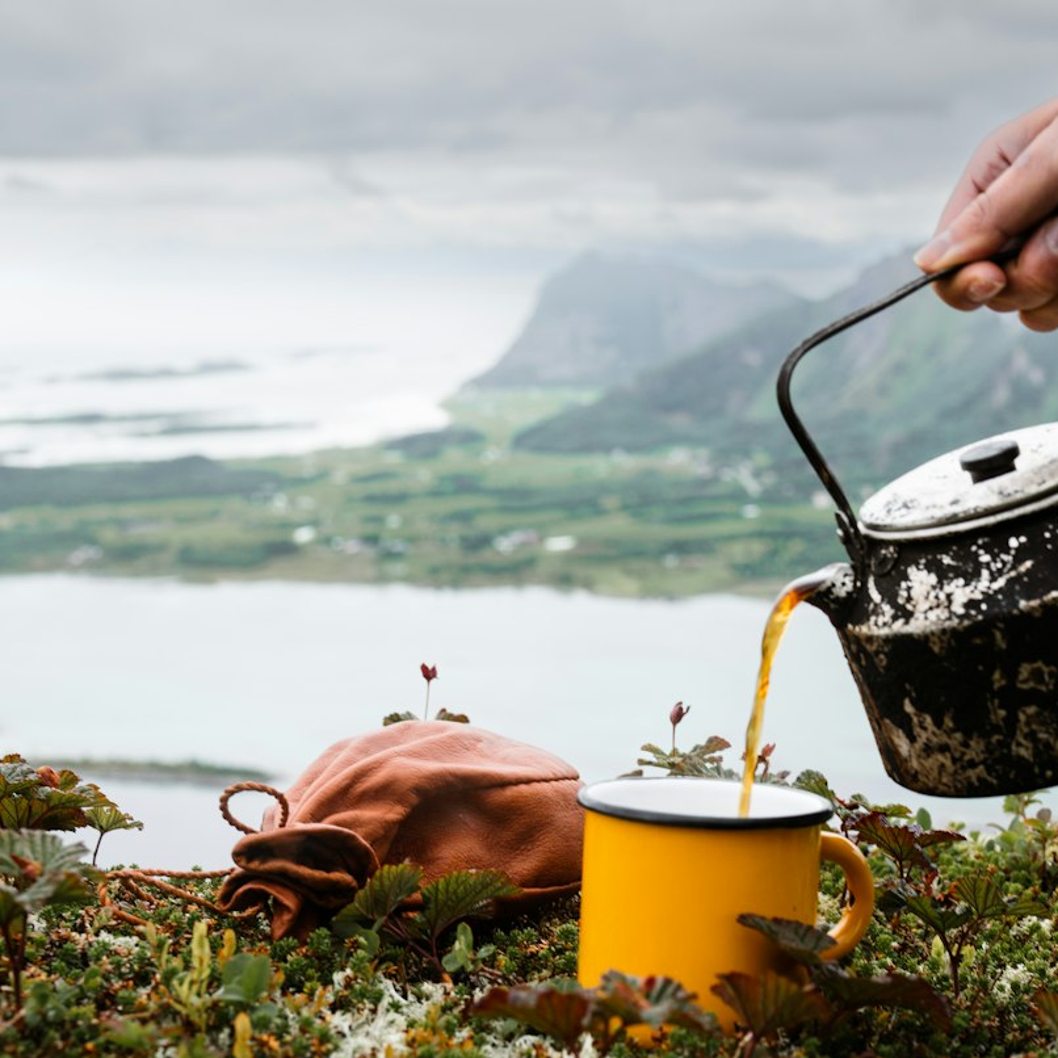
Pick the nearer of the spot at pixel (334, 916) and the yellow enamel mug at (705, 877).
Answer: The yellow enamel mug at (705, 877)
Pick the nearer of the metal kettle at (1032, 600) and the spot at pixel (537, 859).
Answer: The metal kettle at (1032, 600)
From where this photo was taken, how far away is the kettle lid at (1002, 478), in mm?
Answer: 732 mm
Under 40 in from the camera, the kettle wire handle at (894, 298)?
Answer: Yes
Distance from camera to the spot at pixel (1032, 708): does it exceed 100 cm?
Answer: No
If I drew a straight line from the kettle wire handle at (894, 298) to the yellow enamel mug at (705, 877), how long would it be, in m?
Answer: 0.211 m
